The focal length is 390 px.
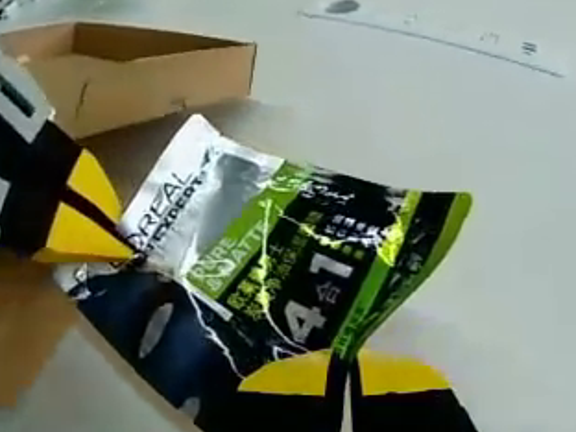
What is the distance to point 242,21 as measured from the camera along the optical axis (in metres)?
0.407

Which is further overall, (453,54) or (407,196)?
(453,54)

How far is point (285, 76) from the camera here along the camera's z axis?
320mm

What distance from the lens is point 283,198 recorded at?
170 mm

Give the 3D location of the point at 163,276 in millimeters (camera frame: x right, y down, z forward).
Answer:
(-55, 27, 165)

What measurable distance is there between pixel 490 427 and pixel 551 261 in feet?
0.323

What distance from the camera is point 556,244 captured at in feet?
0.602

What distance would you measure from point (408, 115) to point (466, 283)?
13.6cm

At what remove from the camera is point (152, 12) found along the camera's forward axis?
0.492 meters

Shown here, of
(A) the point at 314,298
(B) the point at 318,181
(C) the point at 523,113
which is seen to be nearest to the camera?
(A) the point at 314,298

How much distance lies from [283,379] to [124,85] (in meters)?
0.162

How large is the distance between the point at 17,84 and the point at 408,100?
258 millimetres

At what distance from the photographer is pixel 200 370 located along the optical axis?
0.140m

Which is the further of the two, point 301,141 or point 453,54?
point 453,54

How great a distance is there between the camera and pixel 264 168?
184 mm

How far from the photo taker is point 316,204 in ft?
0.528

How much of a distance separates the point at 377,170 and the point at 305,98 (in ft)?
0.316

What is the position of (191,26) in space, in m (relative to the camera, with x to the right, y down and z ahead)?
(-0.125, -0.227, 0.426)

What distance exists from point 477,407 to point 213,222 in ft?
0.484

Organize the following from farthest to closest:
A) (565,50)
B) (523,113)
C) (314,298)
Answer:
(565,50) > (523,113) > (314,298)

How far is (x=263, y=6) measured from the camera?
1.395 feet

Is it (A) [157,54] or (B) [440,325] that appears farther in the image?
(A) [157,54]

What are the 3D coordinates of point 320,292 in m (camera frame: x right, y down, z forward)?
(0.011, 0.028, 0.140)
